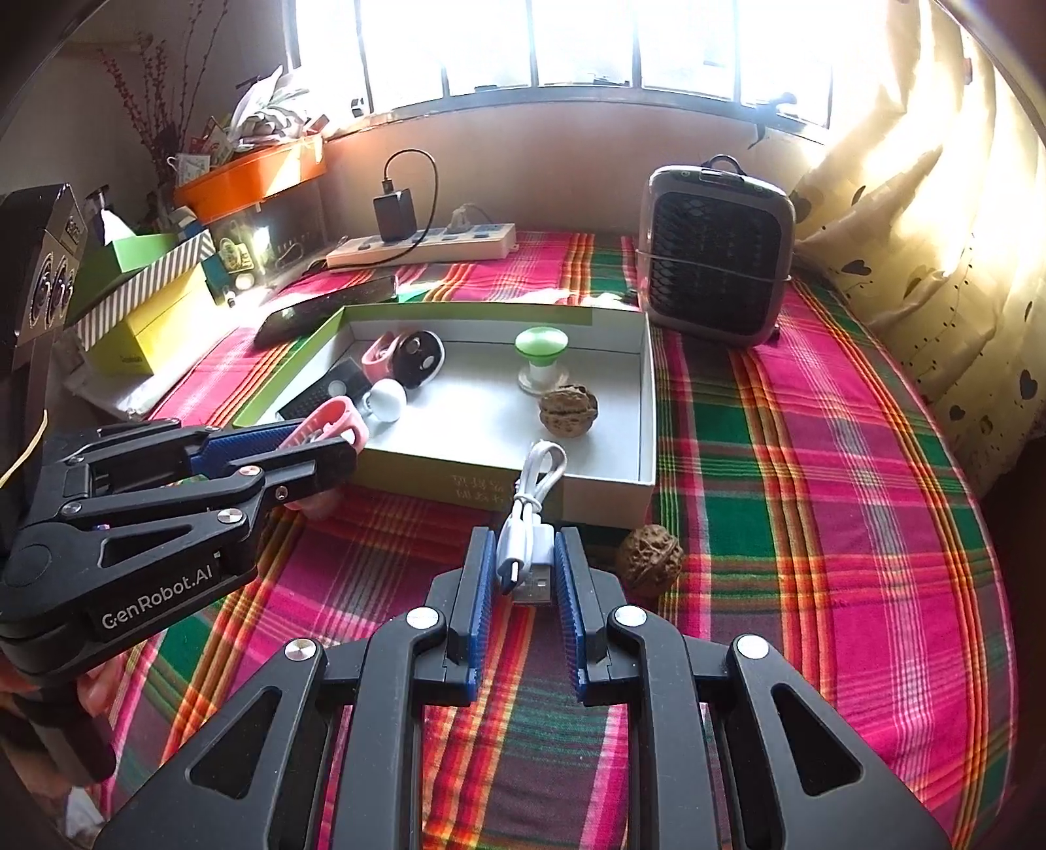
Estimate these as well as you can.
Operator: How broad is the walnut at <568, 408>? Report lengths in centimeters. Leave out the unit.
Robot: 3.0
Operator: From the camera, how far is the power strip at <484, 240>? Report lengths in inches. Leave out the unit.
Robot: 16.5
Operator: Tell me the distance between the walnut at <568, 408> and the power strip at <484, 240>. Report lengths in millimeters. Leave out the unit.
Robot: 307
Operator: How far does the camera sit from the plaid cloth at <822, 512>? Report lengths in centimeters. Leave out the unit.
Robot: 17.2
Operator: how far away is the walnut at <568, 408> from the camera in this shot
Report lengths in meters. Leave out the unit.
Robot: 0.207
